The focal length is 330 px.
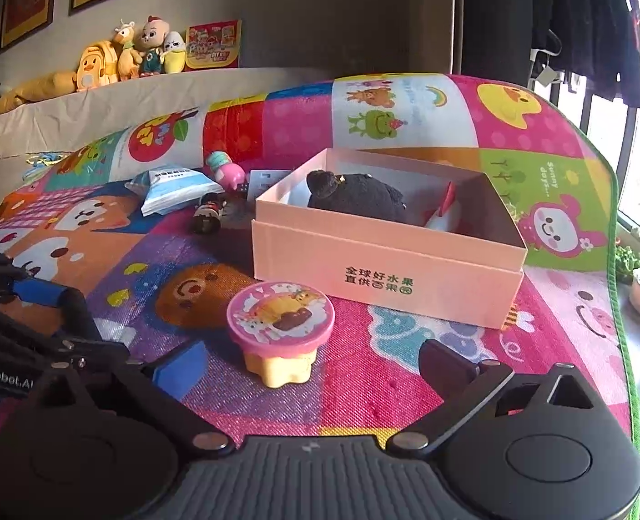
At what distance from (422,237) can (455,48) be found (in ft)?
2.241

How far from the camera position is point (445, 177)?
37.1 centimetres

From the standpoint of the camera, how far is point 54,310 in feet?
0.690

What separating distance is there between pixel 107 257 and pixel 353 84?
43.2 centimetres

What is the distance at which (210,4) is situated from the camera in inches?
41.69

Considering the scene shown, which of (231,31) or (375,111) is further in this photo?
(231,31)

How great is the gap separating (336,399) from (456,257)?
119mm

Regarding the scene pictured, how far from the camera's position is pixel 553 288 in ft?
0.942

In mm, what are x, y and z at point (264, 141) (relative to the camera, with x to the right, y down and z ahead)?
(-79, -170, 460)

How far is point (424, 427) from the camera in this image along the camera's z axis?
6.2cm

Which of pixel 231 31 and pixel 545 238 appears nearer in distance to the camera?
pixel 545 238

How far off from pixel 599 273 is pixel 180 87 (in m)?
1.298

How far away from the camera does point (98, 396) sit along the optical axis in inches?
2.82

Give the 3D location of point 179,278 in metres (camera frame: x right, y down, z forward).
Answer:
(-0.117, 0.016, 0.266)

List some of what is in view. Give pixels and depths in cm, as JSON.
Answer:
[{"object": "open pink box", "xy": [379, 268], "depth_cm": 23.3}, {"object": "pink-lidded yellow jelly cup", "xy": [281, 332], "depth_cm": 15.9}, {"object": "black plush", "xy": [360, 198], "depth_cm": 26.9}, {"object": "cylinder", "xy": [76, 309], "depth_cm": 18.5}, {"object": "colourful mat", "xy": [548, 325], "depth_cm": 23.4}]

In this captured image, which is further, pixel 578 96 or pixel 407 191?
pixel 578 96

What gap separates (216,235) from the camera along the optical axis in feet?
1.102

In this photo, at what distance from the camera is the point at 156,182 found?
36.4cm
